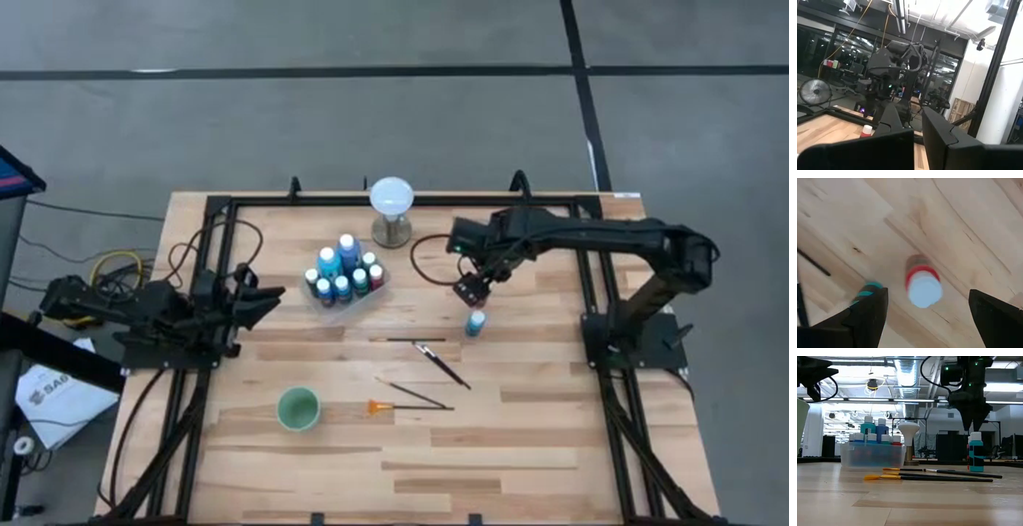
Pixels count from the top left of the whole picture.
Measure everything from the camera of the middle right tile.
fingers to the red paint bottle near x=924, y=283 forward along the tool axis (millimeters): 16
